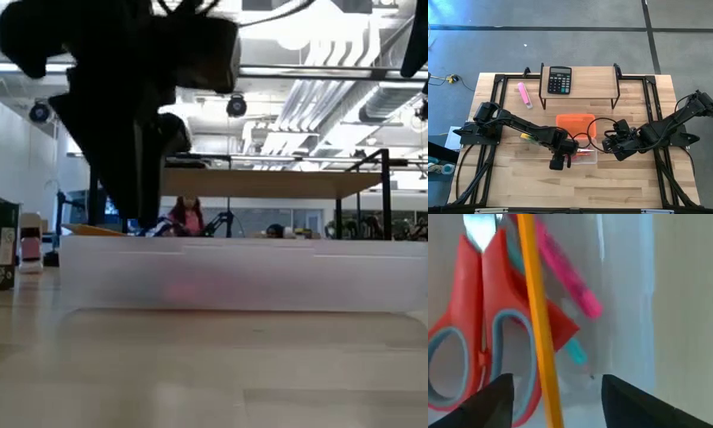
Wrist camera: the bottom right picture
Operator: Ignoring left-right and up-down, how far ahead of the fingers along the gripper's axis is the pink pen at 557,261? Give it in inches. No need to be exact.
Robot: 2
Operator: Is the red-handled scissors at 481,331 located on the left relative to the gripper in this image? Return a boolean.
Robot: True
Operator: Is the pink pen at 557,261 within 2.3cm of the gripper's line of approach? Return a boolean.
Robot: False
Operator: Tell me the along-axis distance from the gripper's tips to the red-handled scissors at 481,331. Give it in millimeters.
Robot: 27
